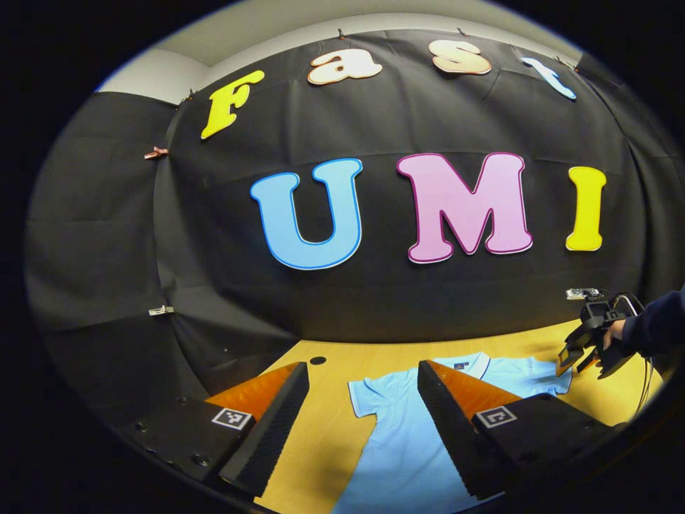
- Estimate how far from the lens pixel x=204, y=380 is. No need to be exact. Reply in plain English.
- The camera depth at pixel x=204, y=380 is 608mm.
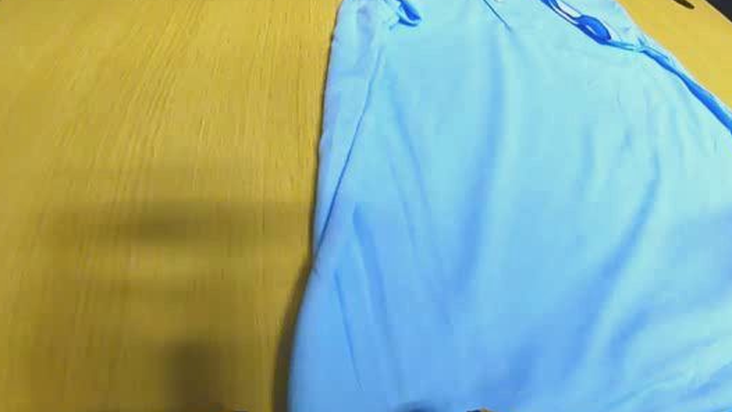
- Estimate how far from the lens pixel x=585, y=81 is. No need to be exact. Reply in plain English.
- The camera depth at pixel x=585, y=81 is 307mm.
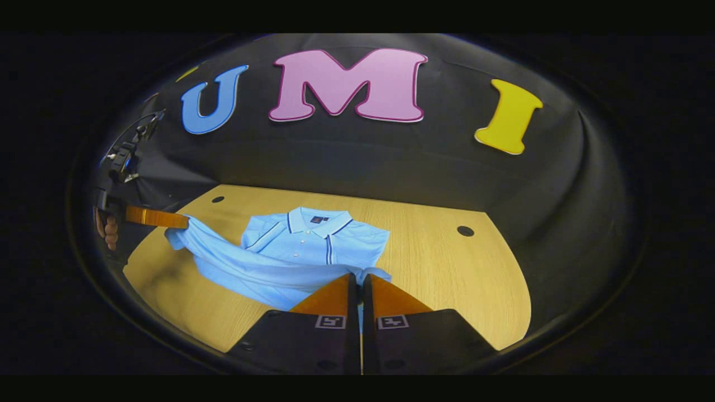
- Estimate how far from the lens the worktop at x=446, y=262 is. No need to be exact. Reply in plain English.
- The camera depth at the worktop at x=446, y=262 is 361mm.
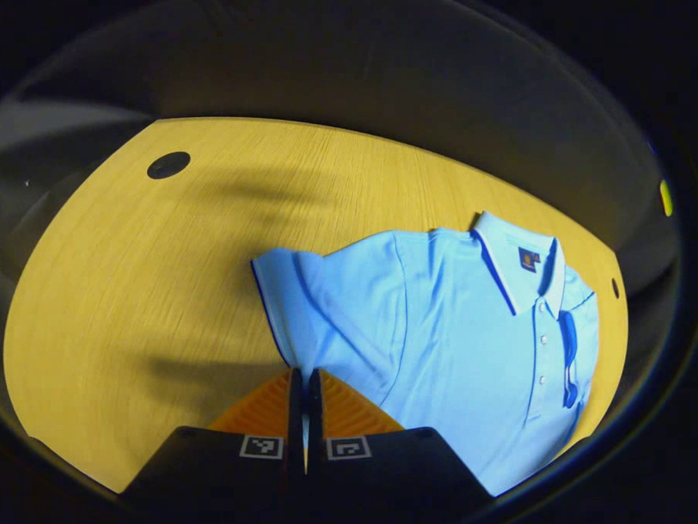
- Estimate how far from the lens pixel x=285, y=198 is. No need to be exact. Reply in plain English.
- The camera depth at pixel x=285, y=198 is 212mm.
